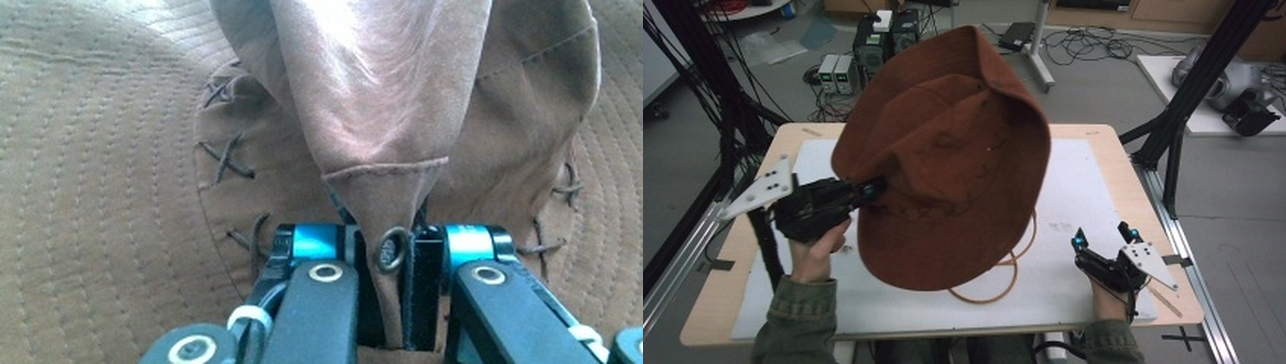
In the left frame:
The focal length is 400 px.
Estimate depth: pixel (580,301). In inches, please. Number only.
7
Estimate depth: pixel (295,350). In inches, please. Number only.
2
Estimate depth: pixel (500,297). In inches, please. Number only.
3
Estimate depth: pixel (543,117). In inches, please. Number only.
6
Estimate depth: pixel (459,259). In inches, please. Number only.
3
Estimate depth: pixel (472,235). In inches, please. Number only.
3
Checking: how far is pixel (472,235) from pixel (543,117), in inches? Number only.
4
